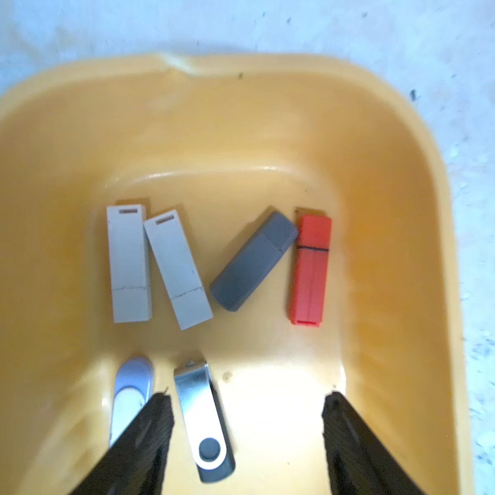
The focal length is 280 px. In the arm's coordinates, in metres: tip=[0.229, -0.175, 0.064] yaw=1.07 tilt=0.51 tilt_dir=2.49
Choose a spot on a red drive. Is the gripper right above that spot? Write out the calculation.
Red drive: at (314, 225)
Going straight down, the gripper lands at: (245, 352)
Offset right in the image ≈ 0.035 m
Offset up in the image ≈ 0.063 m
Image right, in the arm's axes = (cos(yaw), sin(yaw)) = (cos(1.07), sin(1.07)) = (0.480, 0.877)
Image up, in the arm's axes = (-sin(yaw), cos(yaw)) = (-0.877, 0.480)
Move = offset right * image right + offset up * image up = 0.035 * (0.480, 0.877) + 0.063 * (-0.877, 0.480) = (-0.038, 0.061) m
New position = tip + move = (0.229, -0.175) + (-0.038, 0.061) = (0.191, -0.114) m
Distance to move = sqrt((-0.038)^2 + 0.061^2) = 0.072 m
Lined up (within 0.02 m)? 0.072 >= 0.02, so no
